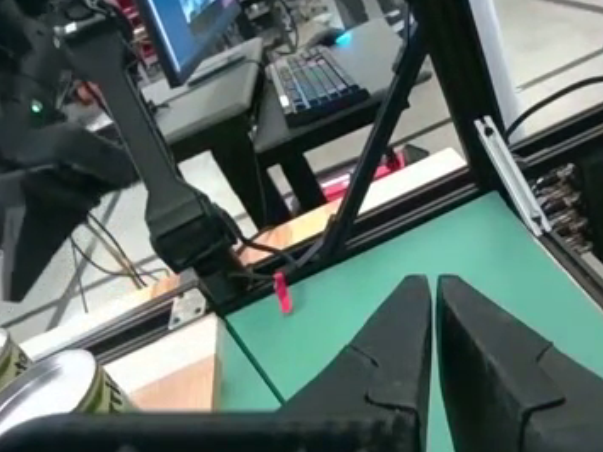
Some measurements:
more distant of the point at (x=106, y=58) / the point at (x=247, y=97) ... The point at (x=247, y=97).
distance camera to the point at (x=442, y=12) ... 55.7 cm.
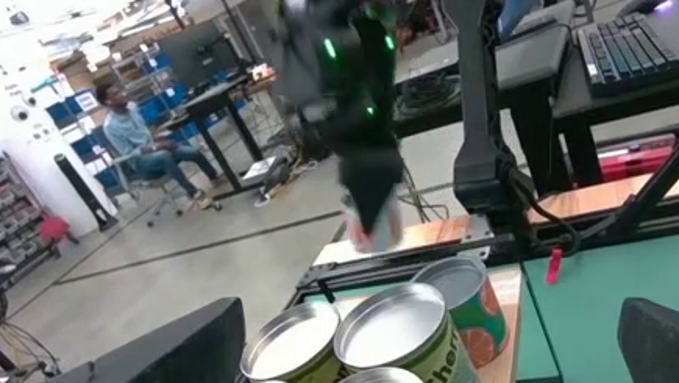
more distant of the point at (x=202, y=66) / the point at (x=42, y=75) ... The point at (x=42, y=75).
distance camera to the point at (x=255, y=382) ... 28.4 cm.
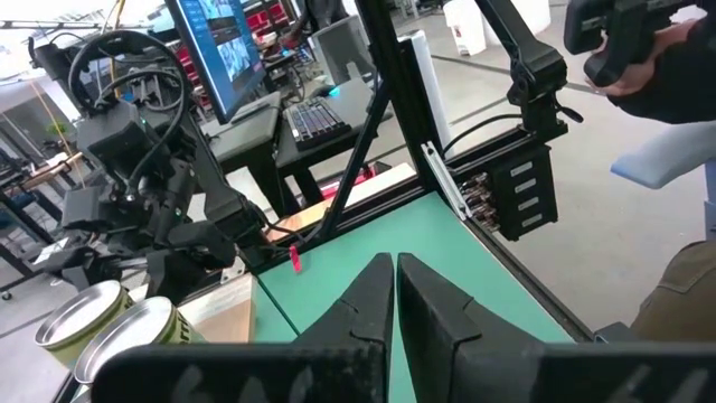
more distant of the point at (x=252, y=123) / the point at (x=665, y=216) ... The point at (x=665, y=216).
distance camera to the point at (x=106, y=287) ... 32.0 cm.
